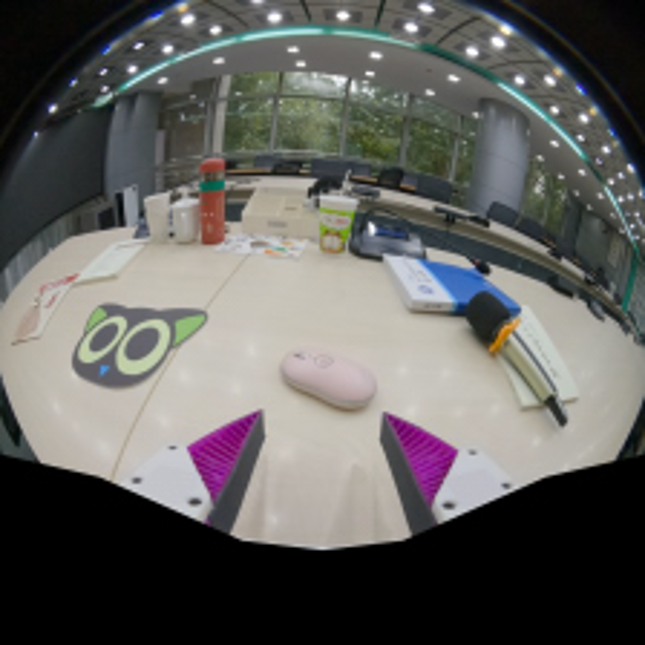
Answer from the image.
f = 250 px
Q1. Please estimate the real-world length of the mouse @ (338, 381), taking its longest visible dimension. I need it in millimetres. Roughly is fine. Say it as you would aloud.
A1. One hundred millimetres

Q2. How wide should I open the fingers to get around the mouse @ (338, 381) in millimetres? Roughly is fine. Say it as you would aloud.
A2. Forty-six millimetres

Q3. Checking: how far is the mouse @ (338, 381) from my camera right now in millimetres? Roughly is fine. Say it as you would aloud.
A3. Two hundred forty-six millimetres

